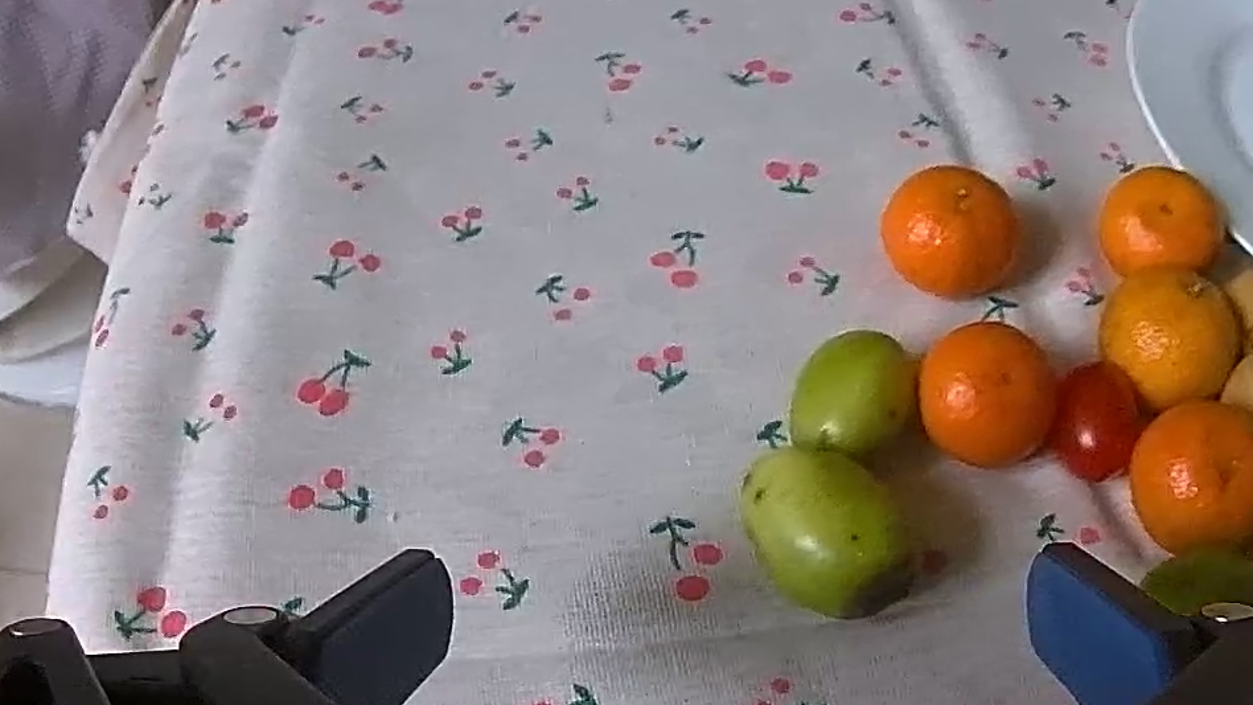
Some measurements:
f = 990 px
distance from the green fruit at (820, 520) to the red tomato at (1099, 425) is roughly 7 centimetres
